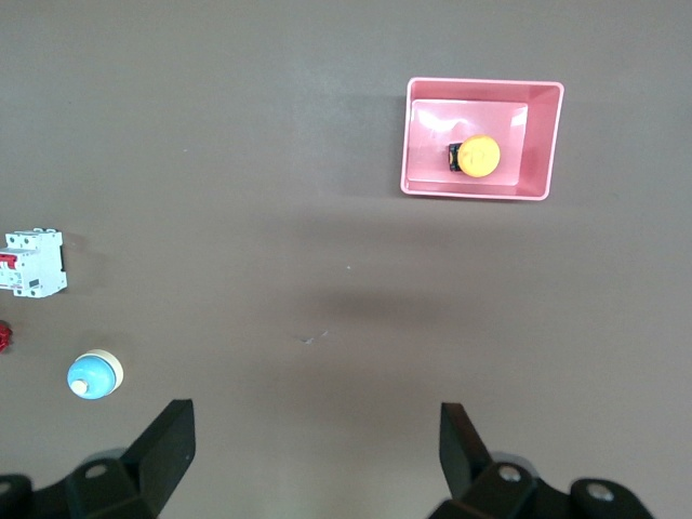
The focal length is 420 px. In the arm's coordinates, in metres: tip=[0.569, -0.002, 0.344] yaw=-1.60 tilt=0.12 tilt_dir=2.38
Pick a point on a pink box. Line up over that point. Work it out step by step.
Pink box: at (448, 110)
Spot straight below the gripper: (360, 250)
Offset right in the picture ~ 0.097 m
Offset up in the picture ~ 0.159 m
Picture right, in the arm's axes = (cos(yaw), sin(yaw)) = (cos(-1.60), sin(-1.60)) = (-0.029, -1.000)
Picture up, in the arm's axes = (-sin(yaw), cos(yaw)) = (1.000, -0.029)
Move = offset right * picture right + offset up * picture up = 0.097 * (-0.029, -1.000) + 0.159 * (1.000, -0.029) = (0.156, -0.102) m
New position = tip + move = (0.569, -0.002) + (0.156, -0.102) = (0.725, -0.104) m
Distance to move = sqrt(0.156**2 + (-0.102)**2) = 0.186 m
Lined up before moving (within 0.02 m)? 0.186 >= 0.02, so no
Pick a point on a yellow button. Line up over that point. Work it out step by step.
Yellow button: at (479, 151)
Spot straight below the gripper: (360, 250)
Offset right in the picture ~ 0.116 m
Offset up in the picture ~ 0.110 m
Picture right, in the arm's axes = (cos(yaw), sin(yaw)) = (cos(-1.60), sin(-1.60)) = (-0.029, -1.000)
Picture up, in the arm's axes = (-sin(yaw), cos(yaw)) = (1.000, -0.029)
Move = offset right * picture right + offset up * picture up = 0.116 * (-0.029, -1.000) + 0.110 * (1.000, -0.029) = (0.107, -0.119) m
New position = tip + move = (0.569, -0.002) + (0.107, -0.119) = (0.676, -0.121) m
Distance to move = sqrt(0.107**2 + (-0.119)**2) = 0.160 m
Lined up before moving (within 0.02 m)? 0.160 >= 0.02, so no
